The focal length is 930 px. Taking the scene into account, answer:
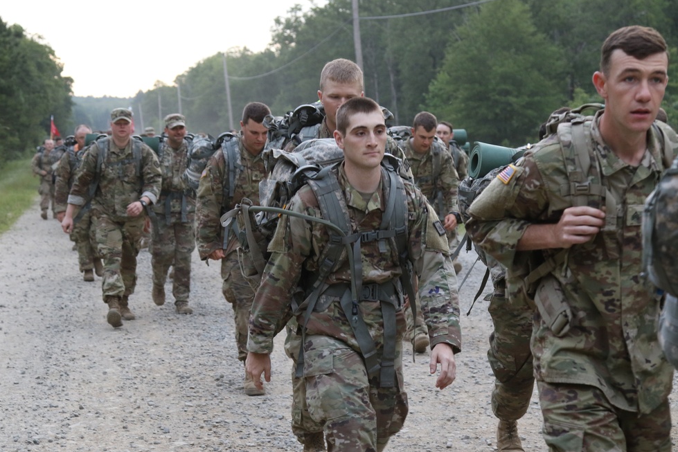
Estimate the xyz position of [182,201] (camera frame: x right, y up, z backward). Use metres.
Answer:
(-2.02, 0.31, -11.92)

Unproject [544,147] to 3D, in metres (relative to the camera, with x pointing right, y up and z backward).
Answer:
(0.82, 0.32, -3.70)

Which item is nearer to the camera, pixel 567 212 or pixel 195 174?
pixel 567 212

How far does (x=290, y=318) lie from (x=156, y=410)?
2965 millimetres

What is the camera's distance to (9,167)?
5681 cm

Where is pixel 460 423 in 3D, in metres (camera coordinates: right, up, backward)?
(0.86, -1.40, -6.55)

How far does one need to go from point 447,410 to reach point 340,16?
229 ft

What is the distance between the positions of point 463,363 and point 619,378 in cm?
473

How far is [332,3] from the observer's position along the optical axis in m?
74.3

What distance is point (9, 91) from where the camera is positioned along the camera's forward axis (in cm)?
5518

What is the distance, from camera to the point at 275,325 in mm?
4458

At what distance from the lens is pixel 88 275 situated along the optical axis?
14219mm

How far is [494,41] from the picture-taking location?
44817mm

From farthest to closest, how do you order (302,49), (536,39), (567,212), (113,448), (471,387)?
(302,49)
(536,39)
(471,387)
(113,448)
(567,212)

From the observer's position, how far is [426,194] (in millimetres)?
11162

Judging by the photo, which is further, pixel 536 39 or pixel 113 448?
pixel 536 39

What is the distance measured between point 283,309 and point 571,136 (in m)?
1.61

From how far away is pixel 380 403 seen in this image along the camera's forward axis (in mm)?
4474

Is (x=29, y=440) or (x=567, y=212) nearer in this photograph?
(x=567, y=212)

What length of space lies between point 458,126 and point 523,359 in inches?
1595

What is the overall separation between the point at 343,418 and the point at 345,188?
110cm

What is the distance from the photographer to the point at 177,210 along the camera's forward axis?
38.8 feet

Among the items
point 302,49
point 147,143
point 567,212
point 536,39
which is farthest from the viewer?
point 302,49
